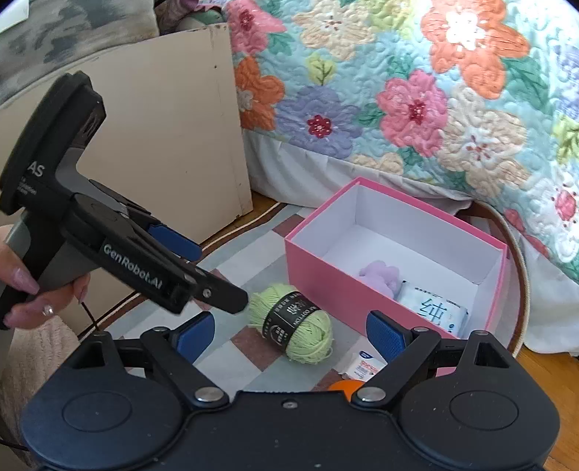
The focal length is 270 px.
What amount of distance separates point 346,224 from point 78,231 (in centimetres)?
45.8

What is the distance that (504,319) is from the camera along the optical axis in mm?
337

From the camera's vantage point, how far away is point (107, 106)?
0.913 ft

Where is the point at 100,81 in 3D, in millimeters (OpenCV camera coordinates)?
(-242, -205, 251)

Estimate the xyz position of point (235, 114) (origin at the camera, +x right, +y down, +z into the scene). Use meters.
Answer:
(-0.096, -0.217, 0.455)

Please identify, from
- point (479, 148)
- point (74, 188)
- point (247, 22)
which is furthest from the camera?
point (247, 22)

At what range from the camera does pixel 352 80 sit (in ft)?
1.42

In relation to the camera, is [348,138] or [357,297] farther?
[348,138]

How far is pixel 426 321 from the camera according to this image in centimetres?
26.0

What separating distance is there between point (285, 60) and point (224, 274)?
15.55 inches

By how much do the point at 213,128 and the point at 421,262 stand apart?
435 millimetres

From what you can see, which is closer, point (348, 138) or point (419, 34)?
point (419, 34)

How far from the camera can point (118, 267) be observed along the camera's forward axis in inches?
4.64

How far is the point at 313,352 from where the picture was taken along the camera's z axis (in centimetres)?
30.6

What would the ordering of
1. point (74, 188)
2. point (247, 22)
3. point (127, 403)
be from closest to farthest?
point (127, 403), point (74, 188), point (247, 22)

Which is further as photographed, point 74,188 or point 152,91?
point 152,91

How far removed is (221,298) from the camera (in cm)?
17.6

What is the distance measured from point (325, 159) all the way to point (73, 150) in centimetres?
44.8

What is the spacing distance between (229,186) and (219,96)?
7.01 inches

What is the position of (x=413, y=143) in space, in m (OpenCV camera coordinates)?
(0.217, -0.164, 0.432)

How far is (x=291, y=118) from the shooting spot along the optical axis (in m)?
0.49

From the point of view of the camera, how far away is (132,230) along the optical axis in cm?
14.2

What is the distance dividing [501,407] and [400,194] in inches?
16.85
